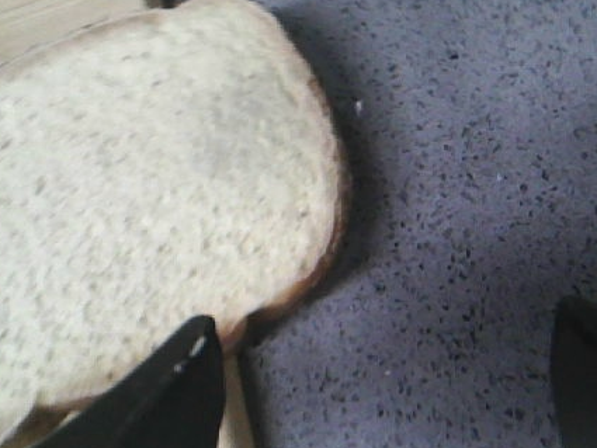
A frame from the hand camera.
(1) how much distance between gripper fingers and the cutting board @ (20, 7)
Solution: 205 millimeters, roughly.
